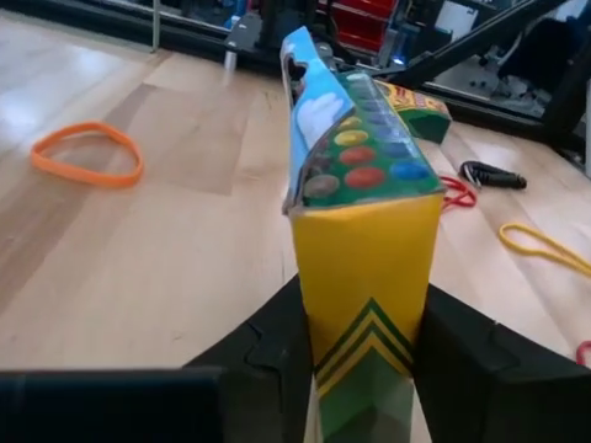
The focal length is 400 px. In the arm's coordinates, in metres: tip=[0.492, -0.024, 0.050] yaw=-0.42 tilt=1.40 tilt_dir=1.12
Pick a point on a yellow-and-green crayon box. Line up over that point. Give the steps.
Yellow-and-green crayon box: pixel (365, 195)
Spot straight below the gripper: (320, 412)
Offset right in the image ~ -0.012 m (as if seen from straight overhead; perspective puts the point's pixel right of the landing spot)
Offset up in the image ~ -0.027 m (as if seen from straight overhead; perspective puts the point's pixel above the landing spot)
Image right, in the arm's axes = (cos(yaw), sin(yaw)) = (cos(-0.42), sin(-0.42)) = (0.913, -0.408)
Image up, in the arm's axes = (-sin(yaw), cos(yaw)) = (0.408, 0.913)
Move = offset right * image right + offset up * image up = -0.012 * (0.913, -0.408) + (-0.027) * (0.408, 0.913) = (-0.022, -0.020) m
Goal = tip + move = (0.492, -0.024) + (-0.022, -0.020) = (0.470, -0.044) m
Distance to move = sqrt((-0.022)**2 + (-0.020)**2) = 0.030 m
Lined up before the move (within 0.02 m)? 0.030 >= 0.02, so no
